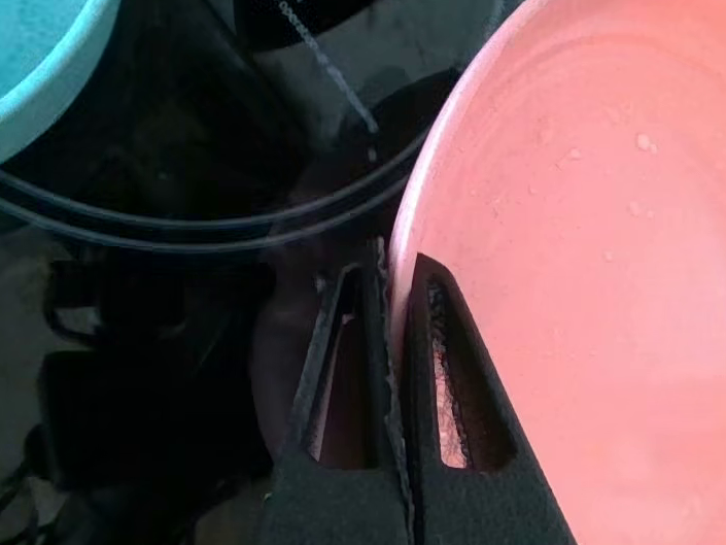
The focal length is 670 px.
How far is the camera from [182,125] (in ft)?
0.557

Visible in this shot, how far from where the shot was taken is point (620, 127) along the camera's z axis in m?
0.190

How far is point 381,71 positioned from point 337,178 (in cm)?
3.1

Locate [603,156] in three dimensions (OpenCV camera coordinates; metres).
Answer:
(0.065, -0.032, 0.188)

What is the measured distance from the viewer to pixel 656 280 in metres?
0.201

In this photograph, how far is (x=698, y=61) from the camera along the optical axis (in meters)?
0.196

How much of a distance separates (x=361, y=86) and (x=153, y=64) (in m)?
0.054

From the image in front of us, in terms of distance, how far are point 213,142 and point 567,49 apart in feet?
0.306

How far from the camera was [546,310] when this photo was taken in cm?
18.2

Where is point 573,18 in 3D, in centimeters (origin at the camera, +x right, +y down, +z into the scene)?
(5.1, -6.2, 17.0)

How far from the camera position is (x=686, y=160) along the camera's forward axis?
0.664 feet

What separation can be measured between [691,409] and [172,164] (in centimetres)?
16.7

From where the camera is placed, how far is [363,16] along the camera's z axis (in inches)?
7.19

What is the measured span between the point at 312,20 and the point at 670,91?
0.336ft

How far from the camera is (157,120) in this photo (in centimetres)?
16.8

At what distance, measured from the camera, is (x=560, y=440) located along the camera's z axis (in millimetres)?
183

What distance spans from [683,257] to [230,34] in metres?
0.144

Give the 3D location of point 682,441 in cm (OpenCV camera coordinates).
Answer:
(9.5, 5.1, 20.5)
